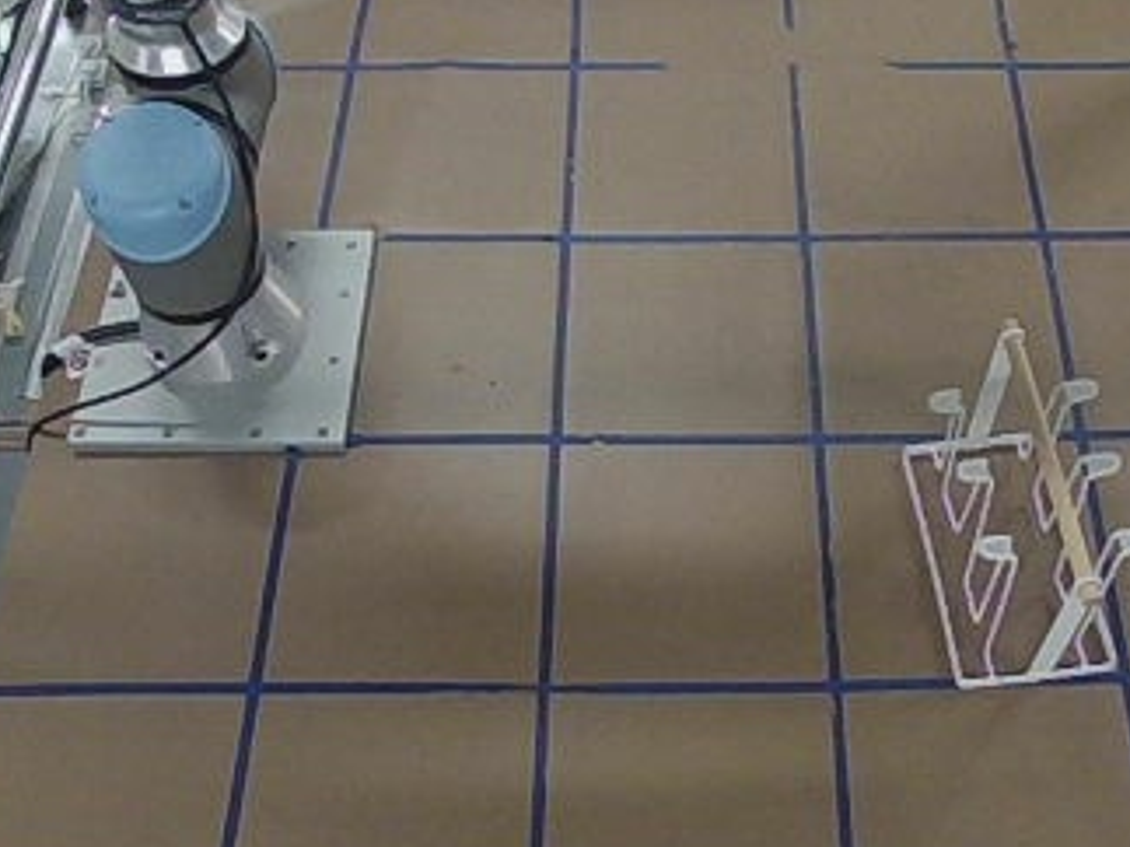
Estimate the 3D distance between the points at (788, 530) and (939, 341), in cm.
25.2
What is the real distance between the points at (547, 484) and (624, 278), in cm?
24.4
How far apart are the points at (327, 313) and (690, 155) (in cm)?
41.0
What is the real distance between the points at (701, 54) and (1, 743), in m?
0.973
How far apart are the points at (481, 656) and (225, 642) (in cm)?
21.7
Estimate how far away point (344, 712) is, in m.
1.052
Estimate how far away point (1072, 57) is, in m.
1.419
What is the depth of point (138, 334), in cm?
119.2
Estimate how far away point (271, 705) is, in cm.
105.6
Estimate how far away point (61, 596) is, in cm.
110.2
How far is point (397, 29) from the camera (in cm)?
144.5
